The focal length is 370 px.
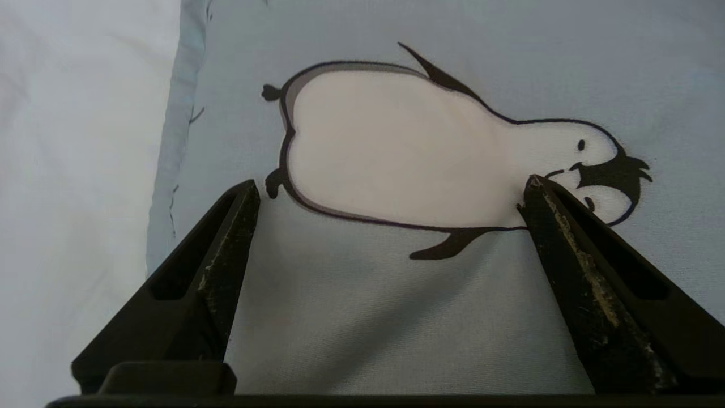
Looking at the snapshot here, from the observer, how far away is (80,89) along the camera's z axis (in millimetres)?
245

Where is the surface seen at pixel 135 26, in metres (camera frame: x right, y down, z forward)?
(-0.172, -0.135, 0.274)

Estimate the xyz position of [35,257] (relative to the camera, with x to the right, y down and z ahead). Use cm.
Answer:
(-18.2, 2.9, 20.1)

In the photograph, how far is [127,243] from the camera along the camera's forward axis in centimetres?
21.4

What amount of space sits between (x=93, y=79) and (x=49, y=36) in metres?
0.048

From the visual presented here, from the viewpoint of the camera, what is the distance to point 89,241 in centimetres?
21.0

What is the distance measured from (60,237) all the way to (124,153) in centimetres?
6.2

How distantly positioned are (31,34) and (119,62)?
5.9cm

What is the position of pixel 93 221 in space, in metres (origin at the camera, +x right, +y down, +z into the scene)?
(-0.160, 0.009, 0.215)

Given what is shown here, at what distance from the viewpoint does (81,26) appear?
0.265 meters

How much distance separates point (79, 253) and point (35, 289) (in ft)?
0.084

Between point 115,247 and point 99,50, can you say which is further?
point 99,50

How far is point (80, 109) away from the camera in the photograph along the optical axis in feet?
0.787

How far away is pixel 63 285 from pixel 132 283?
3.5 centimetres

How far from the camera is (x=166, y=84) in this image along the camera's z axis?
0.261 metres

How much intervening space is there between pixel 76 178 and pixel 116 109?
0.055 metres

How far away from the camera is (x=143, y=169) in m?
0.233

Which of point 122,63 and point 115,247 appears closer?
point 115,247

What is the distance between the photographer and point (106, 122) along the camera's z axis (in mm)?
240

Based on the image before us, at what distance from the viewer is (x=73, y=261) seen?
20.4 centimetres
